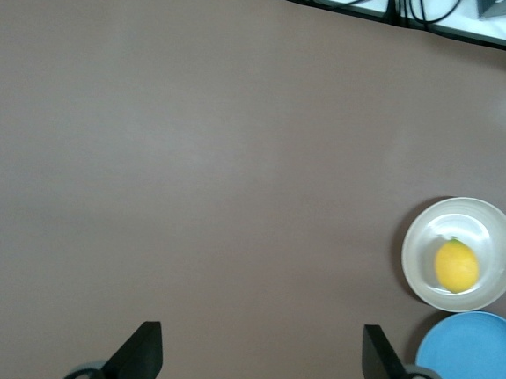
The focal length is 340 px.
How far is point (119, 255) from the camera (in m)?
0.603
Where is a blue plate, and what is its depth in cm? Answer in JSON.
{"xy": [475, 354], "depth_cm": 60.5}
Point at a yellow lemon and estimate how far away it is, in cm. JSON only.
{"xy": [457, 266], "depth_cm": 53.3}
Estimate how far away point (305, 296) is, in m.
0.607
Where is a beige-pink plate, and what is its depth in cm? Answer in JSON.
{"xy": [421, 239], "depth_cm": 58.6}
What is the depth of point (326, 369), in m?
0.614
